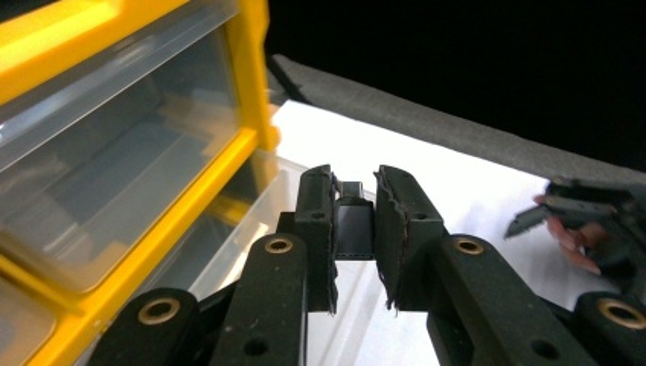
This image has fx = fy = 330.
The additional distance from the camera to point (470,131), beyond the open drawer seen at (252,221), is 1.230 meters.
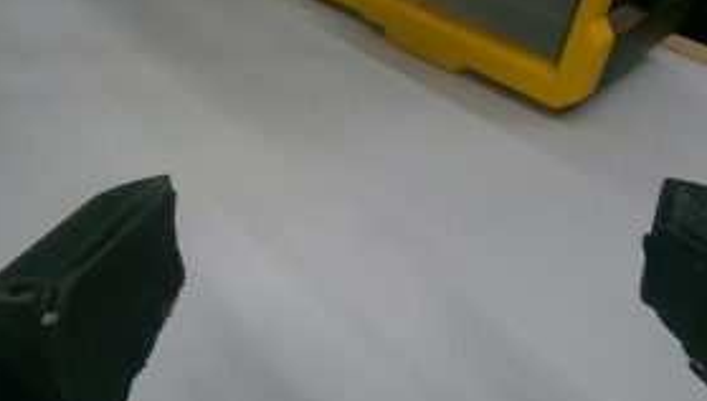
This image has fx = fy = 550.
The additional distance from the camera to the organizer seen at (477,29), beyond point (206,310), is 0.132 meters.
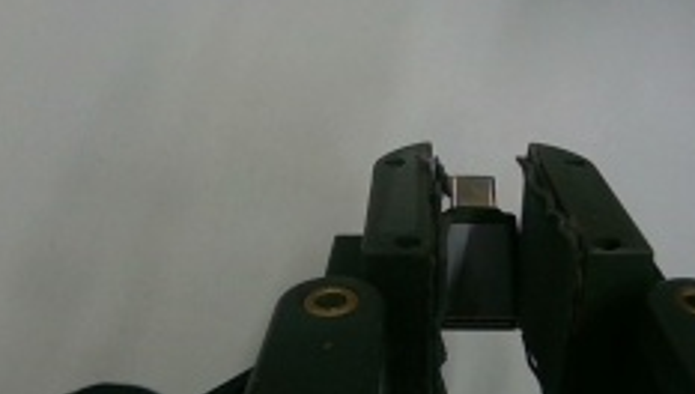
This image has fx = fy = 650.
The additional distance from the camera to point (90,153), beyond the small black plug seen at (478,261), is 0.068 meters.
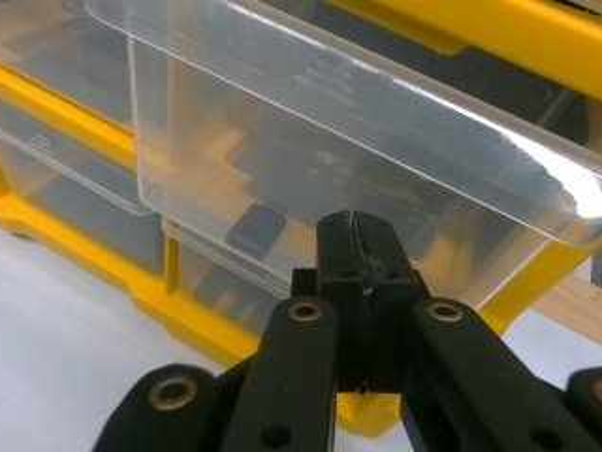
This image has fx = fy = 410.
The additional distance from the camera to point (151,285), beyond point (251,232), is 0.080 meters.
